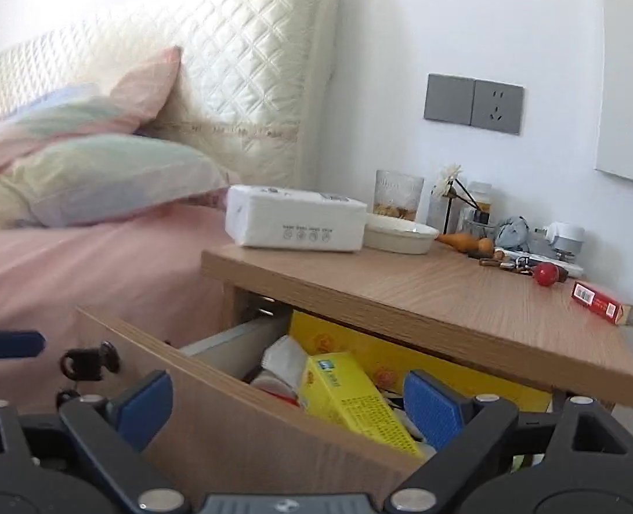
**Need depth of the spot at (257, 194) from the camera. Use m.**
0.412

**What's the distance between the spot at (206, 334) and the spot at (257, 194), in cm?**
22.6

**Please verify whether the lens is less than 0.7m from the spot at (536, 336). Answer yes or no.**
Yes

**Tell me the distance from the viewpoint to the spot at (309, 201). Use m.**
0.434

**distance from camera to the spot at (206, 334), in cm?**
54.4

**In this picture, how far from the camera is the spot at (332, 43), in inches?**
29.5

